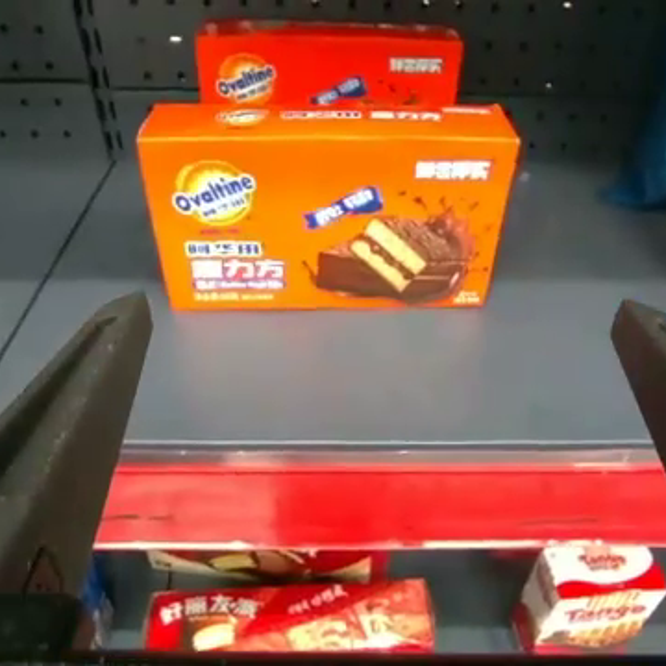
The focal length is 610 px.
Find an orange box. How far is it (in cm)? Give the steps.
Pixel: (328, 206)
Edges: (148, 206), (504, 206)
Size in the image = 504 − 148 = 356 px
True size ≈ 18.0 cm
Distance = focal length × true size ÷ size in the image = 610 × 18.0 ÷ 356 = 30.8 cm
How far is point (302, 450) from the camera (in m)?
0.27
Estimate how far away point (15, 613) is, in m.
0.06
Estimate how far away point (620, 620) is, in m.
0.56
